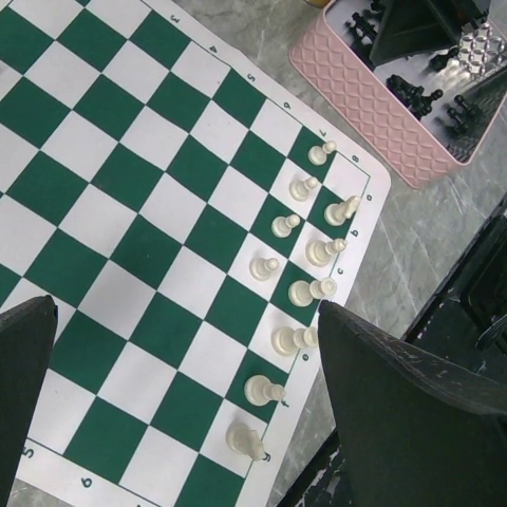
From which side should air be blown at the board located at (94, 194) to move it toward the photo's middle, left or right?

left

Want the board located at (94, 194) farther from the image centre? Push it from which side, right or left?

right

